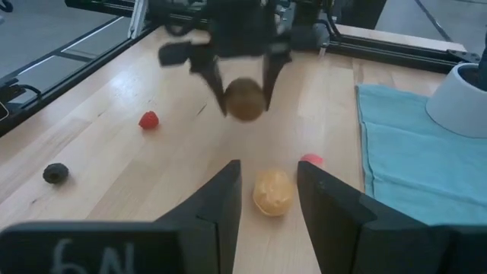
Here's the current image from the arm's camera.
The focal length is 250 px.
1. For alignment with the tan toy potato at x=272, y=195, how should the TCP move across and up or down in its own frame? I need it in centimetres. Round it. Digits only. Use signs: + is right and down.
[2, 9]
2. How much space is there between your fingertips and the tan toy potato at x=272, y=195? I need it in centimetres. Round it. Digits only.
15
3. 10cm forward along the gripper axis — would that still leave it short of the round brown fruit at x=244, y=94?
Yes.
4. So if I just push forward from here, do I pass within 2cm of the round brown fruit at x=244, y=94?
Yes.
